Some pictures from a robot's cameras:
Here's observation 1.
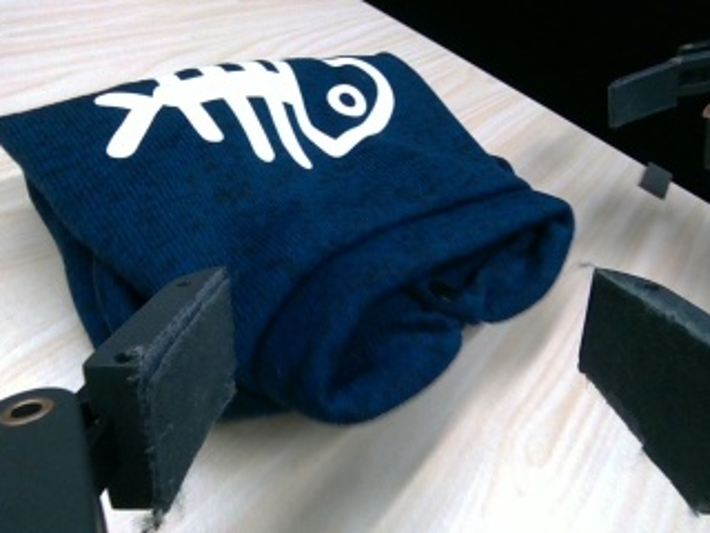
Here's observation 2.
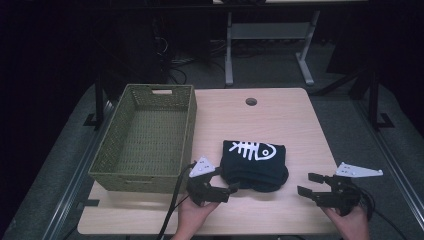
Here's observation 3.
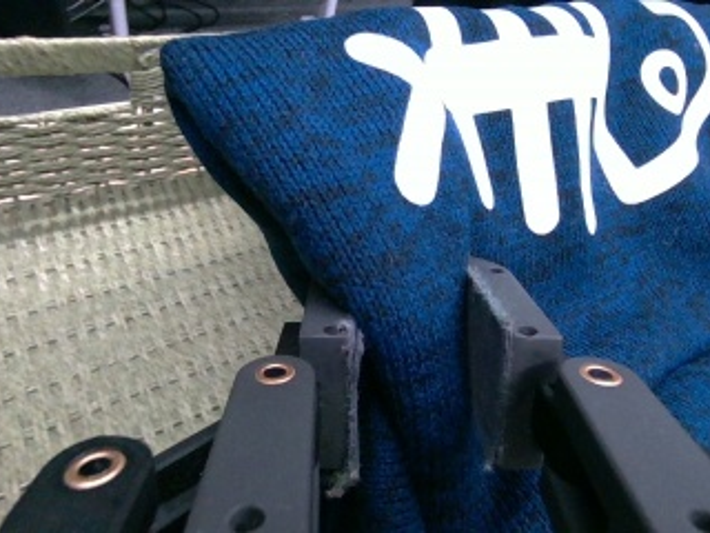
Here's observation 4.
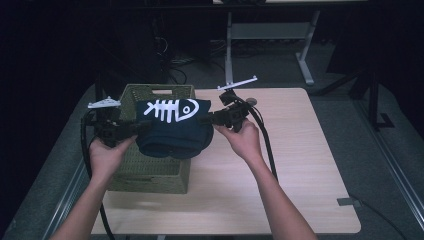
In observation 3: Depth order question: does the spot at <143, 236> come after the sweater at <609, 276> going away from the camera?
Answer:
yes
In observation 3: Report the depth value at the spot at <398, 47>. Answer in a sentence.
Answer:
I'd estimate 3.7 inches.
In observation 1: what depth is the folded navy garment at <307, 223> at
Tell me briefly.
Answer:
About 6.4 inches from the camera.
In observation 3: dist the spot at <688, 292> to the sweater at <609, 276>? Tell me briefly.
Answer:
Straight line: 1.2 inches.
